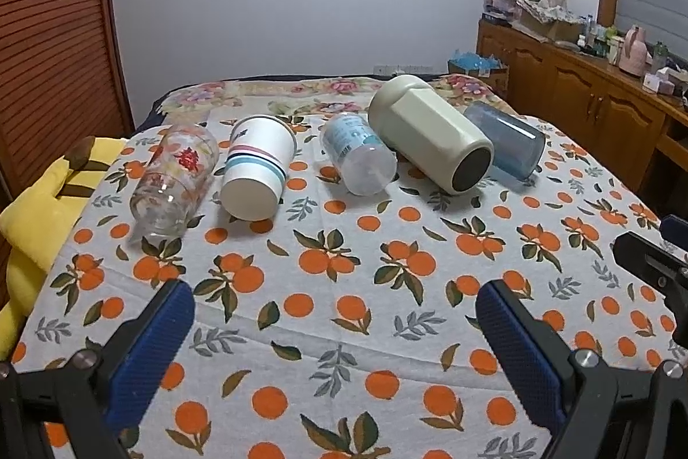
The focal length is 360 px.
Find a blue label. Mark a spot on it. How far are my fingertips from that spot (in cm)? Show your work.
Where the fingertips would meet: at (336, 275), depth: about 13.1 cm
Blue label: at (356, 151), depth: about 32.7 cm
Ahead = object depth - fingertip depth = 32.7 - 13.1 = 19.6 cm
Right of the fingertips: about 1.8 cm
Down from the fingertips: about -6.4 cm
Straight-line distance = sqrt(ahead^2 + right^2 + down^2) = sqrt(19.6^2 + 1.8^2 + (-6.4)^2) = 20.7 cm
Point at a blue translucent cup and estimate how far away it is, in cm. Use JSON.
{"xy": [506, 148], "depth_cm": 37.3}
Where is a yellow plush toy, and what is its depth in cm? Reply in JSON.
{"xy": [40, 215], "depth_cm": 38.4}
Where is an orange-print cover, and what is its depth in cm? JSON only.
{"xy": [339, 290], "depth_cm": 25.0}
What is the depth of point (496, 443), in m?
0.149
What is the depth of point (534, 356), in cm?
6.9
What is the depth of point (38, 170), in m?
0.622
